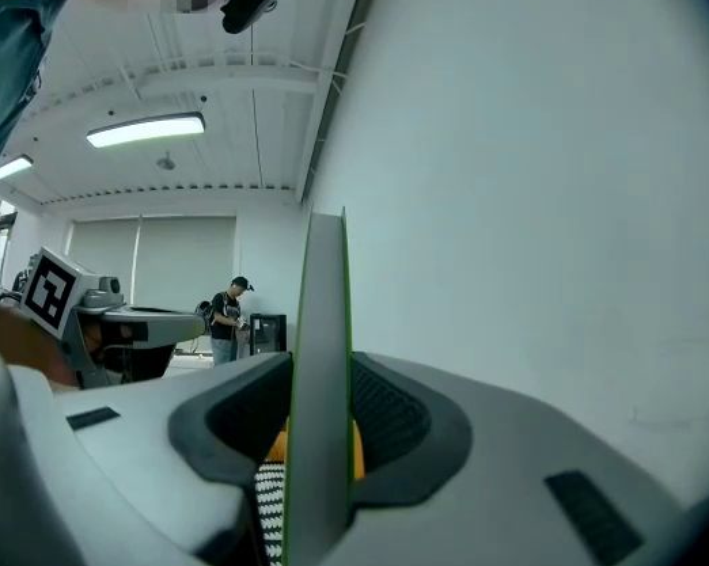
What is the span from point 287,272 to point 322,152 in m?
1.573

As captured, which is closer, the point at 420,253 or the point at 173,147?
the point at 420,253

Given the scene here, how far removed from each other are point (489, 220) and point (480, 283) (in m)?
0.138

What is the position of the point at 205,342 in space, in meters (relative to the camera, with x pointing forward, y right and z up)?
(2.401, -2.034, -0.899)

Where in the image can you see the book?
[323,308]

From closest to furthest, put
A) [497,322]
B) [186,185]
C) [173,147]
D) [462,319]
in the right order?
[497,322] → [462,319] → [173,147] → [186,185]

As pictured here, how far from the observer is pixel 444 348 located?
21.73 inches

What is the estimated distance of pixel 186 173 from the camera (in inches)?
72.26

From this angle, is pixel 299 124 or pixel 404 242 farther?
pixel 299 124

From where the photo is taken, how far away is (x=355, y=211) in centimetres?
113.4

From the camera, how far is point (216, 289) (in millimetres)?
2448

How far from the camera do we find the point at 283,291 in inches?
102.62

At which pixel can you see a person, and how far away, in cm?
(226, 314), 200.0 cm

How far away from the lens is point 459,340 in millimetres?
502

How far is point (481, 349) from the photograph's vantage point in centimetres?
43.2

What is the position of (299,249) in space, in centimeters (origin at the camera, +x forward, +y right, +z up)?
(272.8, -75.7, 46.5)

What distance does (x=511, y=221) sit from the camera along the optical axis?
34.8 cm

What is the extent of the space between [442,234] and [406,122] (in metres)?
0.425

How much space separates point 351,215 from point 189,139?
1.923 m
